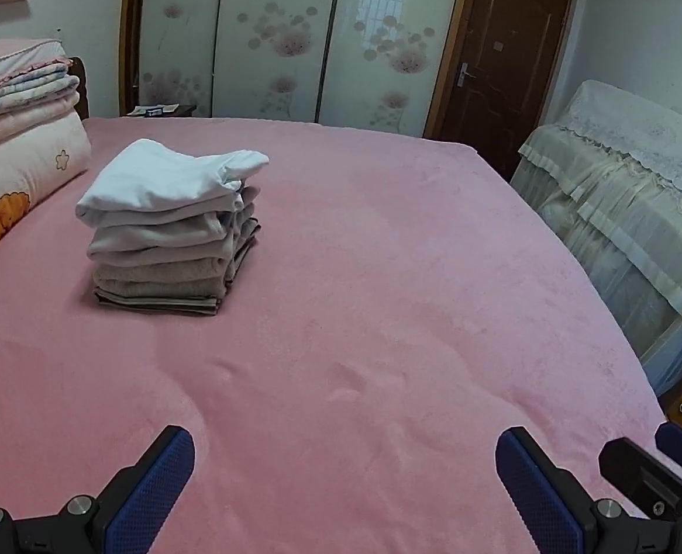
**Question:** Find the depth of the spot at (x=207, y=89). [cm] No need to be exact. Say it as you would aloud.
**Answer:** two hundred fifteen centimetres

**Question:** Find the depth of the spot at (x=406, y=41). [cm] No need to be exact. Say it as you would aloud.
**Answer:** one hundred ninety centimetres

**Question:** Find the depth of the spot at (x=570, y=116). [cm] No need to be exact. Say it as you would aloud.
**Answer:** one hundred sixty-eight centimetres

**Question:** Find the depth of the spot at (x=261, y=142). [cm] No need to be exact. Say it as you would aloud.
**Answer:** one hundred thirty-five centimetres

**Question:** Find the depth of the spot at (x=211, y=218). [cm] No need to be exact. Say it as you would aloud.
**Answer:** fifty-four centimetres

**Question:** Find the depth of the spot at (x=248, y=376). [cm] No need to be exact. Say it as you would aloud.
**Answer:** forty-seven centimetres

**Question:** Estimate how far from the lens the spot at (x=257, y=227) is. [cm] No need to be exact. Say it as you would aloud.
**Answer:** seventy-seven centimetres

**Question:** Can you measure the spot at (x=211, y=218) to the spot at (x=261, y=142)? [cm] No need to be exact. Say it as you would aloud.
**Answer:** ninety-four centimetres

